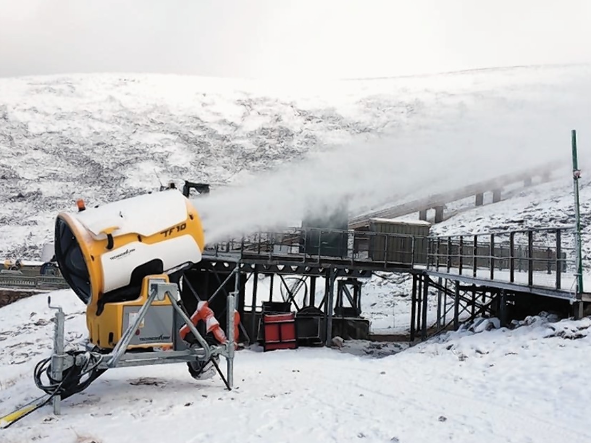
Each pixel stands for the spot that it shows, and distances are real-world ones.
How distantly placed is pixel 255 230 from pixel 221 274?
2.30 meters

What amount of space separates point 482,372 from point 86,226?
7203mm

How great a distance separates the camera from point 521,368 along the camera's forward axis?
29.0 ft

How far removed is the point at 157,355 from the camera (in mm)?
8230

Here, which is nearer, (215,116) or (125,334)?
(125,334)

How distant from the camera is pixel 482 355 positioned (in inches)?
404

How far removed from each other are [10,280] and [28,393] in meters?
21.4

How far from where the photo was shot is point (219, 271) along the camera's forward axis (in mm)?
18261

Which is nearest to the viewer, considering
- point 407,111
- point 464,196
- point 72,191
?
point 464,196

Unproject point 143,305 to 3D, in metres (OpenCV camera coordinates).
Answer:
(-2.41, 1.32, 8.16)

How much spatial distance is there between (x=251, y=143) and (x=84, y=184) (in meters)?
20.9

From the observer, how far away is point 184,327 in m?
8.88

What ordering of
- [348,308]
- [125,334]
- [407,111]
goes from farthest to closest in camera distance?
1. [407,111]
2. [348,308]
3. [125,334]

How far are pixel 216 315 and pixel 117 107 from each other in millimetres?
70093

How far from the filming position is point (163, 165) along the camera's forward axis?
61665 millimetres

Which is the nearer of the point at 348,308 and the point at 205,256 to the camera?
the point at 205,256

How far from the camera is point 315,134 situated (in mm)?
67243

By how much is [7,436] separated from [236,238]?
40.5ft

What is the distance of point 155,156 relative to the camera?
64.2 m

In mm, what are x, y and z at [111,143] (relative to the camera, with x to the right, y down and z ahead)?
(-24206, -10204, 68286)

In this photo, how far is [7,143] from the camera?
67720 millimetres

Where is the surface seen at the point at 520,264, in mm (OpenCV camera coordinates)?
(7324, 1417, 16674)
